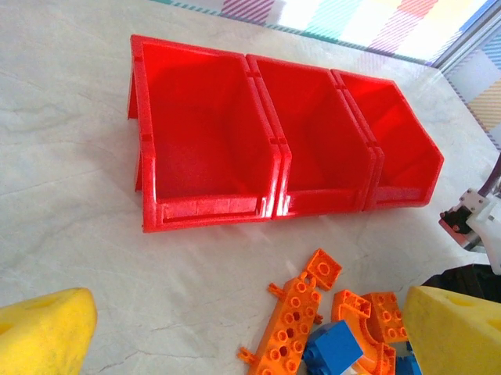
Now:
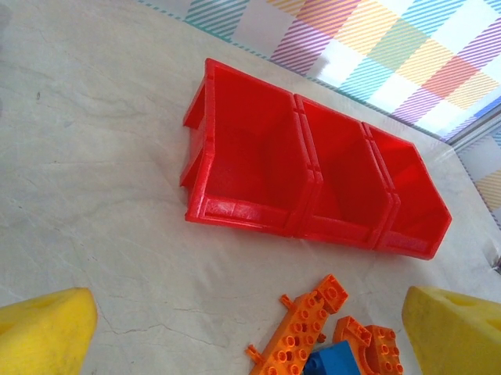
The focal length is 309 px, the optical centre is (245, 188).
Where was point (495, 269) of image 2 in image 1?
[497, 195]
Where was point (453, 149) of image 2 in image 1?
[440, 72]
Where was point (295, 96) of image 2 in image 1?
[247, 57]
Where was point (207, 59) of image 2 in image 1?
[133, 36]
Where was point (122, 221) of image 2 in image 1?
[74, 248]
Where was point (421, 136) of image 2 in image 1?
[404, 65]
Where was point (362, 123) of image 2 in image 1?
[330, 71]
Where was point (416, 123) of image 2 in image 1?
[396, 51]
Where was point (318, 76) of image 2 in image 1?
[279, 22]
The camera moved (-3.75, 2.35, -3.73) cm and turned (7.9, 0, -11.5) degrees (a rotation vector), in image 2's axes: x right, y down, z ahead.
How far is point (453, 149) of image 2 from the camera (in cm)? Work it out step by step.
Same point in image 1: (440, 72)
Lens distortion: small
With the camera's turn undone = (440, 72) rotated by (-7.9, 0, 11.5) degrees = (448, 157)
Disparity in y = 157 − 149 = 8 px, too small to triangulate
Estimated depth ≈ 81.3 cm
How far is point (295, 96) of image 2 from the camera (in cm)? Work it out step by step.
Same point in image 1: (247, 57)
Lens distortion: small
With the camera's turn undone = (247, 57) rotated by (-7.9, 0, 11.5) degrees = (268, 107)
Disparity in x = 268 − 295 = -27 px
Pixels from centre = 268 − 245 = 23 px
Depth = (focal length × move right − pixels from centre × move ahead) / disparity = (309 × (-3.75) − 23 × (-3.73)) / (-27) = (-1158.75 − (-85.79)) / (-27) = -1072.96 / (-27) = 39.7 cm
